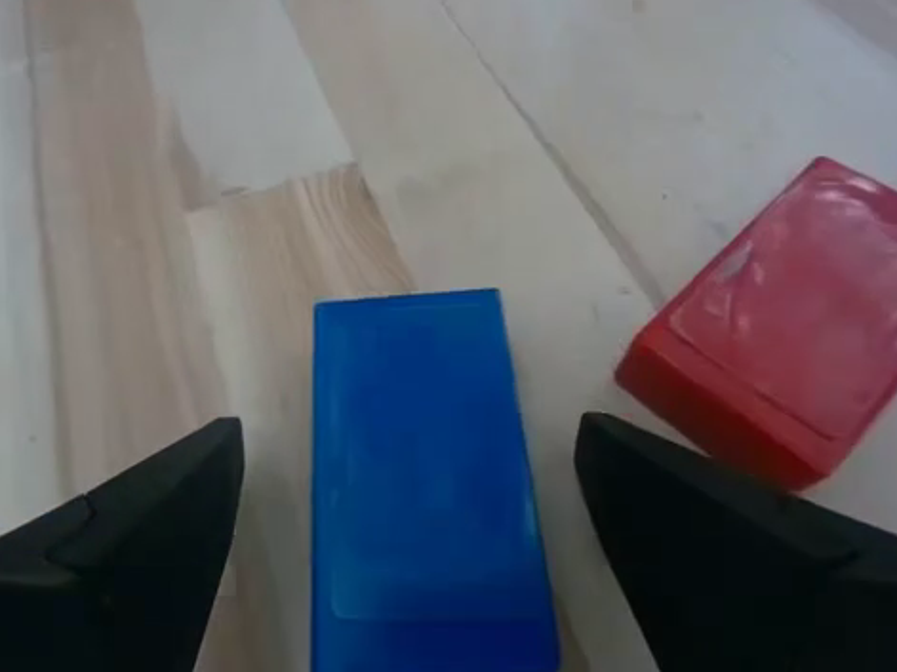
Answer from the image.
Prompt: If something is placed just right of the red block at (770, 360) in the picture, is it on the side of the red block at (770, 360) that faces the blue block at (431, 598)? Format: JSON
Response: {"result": "no"}

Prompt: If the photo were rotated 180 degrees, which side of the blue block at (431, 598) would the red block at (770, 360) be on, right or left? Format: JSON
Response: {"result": "left"}

